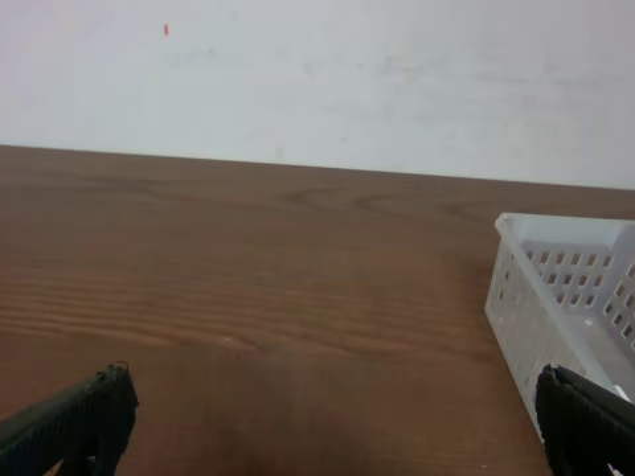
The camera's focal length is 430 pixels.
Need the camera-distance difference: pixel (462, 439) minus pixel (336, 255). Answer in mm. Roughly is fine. -162
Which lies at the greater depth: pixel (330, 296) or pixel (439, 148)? pixel (439, 148)
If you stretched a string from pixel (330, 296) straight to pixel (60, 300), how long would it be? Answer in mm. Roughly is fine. 221
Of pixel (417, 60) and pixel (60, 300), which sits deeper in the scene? pixel (417, 60)
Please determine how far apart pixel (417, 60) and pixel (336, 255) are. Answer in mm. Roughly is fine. 272
